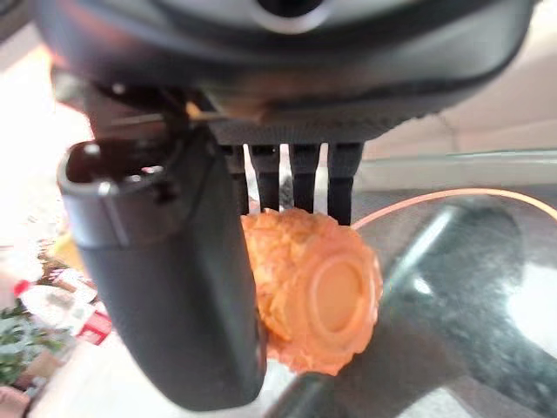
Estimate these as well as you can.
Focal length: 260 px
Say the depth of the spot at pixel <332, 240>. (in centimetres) approx. 12.4 cm
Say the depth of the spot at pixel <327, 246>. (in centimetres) approx. 12.2 cm
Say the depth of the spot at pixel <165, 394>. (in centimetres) approx. 7.4 cm
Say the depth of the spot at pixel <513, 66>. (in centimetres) approx. 37.0 cm
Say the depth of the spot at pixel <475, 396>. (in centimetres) approx. 14.2 cm
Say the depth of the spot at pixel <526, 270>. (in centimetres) approx. 16.5 cm
